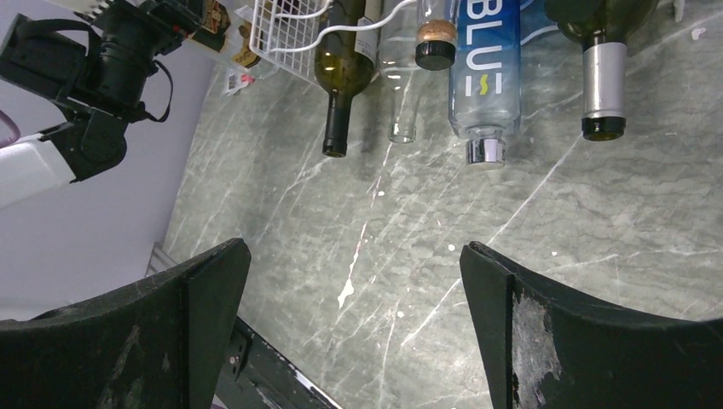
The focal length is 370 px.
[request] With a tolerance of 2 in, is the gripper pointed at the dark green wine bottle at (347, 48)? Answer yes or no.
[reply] no
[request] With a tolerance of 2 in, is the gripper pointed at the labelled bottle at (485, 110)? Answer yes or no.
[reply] no
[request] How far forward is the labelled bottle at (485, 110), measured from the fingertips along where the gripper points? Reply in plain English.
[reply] Depth-wise, along the approach, the labelled bottle at (485, 110) lies in front of the fingers by 17.9 cm.
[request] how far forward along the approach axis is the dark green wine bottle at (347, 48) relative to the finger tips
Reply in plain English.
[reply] To be level with the dark green wine bottle at (347, 48), the gripper must still advance 33.0 cm.
